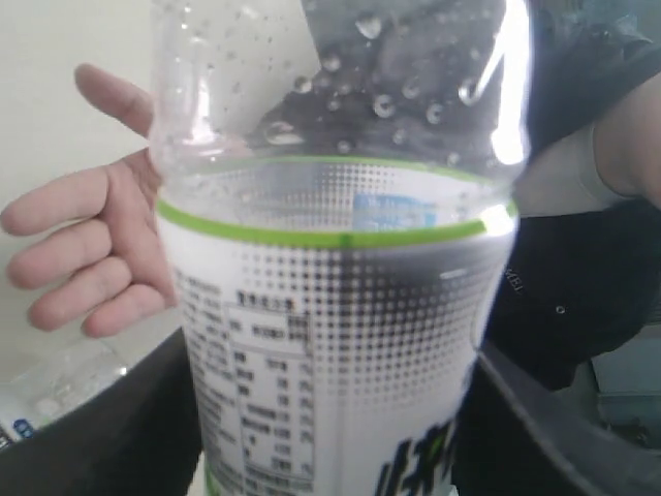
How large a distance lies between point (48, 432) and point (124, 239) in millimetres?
201

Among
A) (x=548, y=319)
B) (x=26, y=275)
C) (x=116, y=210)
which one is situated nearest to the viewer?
(x=26, y=275)

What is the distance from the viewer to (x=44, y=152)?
36.1 centimetres

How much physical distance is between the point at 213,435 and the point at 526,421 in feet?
0.168

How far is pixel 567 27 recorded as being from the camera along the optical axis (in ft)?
1.627

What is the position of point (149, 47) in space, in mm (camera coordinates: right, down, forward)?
(-160, -159, 458)

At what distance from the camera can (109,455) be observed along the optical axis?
66 millimetres

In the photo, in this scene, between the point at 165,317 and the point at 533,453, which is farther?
the point at 165,317

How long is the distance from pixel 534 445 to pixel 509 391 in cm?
1.5

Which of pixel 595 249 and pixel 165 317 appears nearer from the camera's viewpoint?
pixel 165 317

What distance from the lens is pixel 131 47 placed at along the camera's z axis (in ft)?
1.451

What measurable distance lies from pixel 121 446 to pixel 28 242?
32.1 centimetres

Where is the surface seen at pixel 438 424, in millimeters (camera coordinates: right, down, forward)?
(18, 33, 86)

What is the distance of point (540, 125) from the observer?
53.0cm

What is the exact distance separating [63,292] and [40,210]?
1.62 inches

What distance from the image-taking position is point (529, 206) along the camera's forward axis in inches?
23.12

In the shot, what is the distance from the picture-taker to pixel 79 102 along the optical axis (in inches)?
15.38

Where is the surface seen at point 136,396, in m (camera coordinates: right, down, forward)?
(-0.031, 0.027, 0.082)

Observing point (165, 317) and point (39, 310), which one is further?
point (165, 317)

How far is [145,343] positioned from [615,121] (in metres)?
0.451

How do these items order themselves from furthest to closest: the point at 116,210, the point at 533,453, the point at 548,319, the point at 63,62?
the point at 548,319 > the point at 63,62 > the point at 116,210 > the point at 533,453

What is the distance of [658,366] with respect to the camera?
2036 mm

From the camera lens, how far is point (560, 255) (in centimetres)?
60.7
